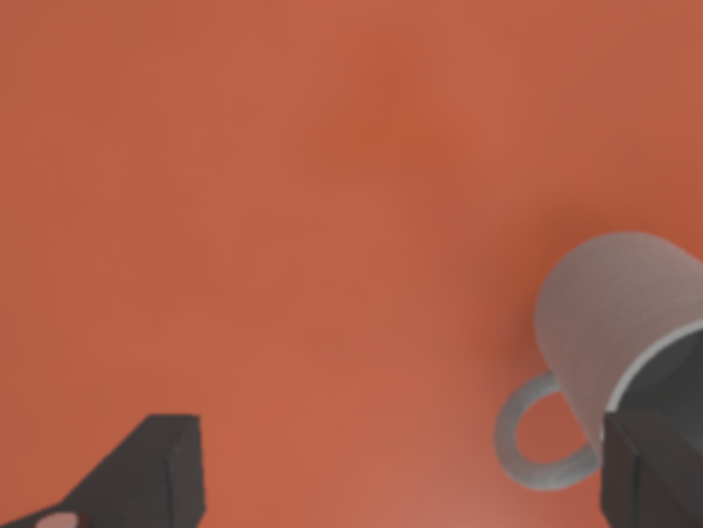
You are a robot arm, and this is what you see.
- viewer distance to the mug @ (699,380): 0.317 meters
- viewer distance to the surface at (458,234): 0.328 meters
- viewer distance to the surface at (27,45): 0.315 meters
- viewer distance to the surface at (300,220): 0.330 meters
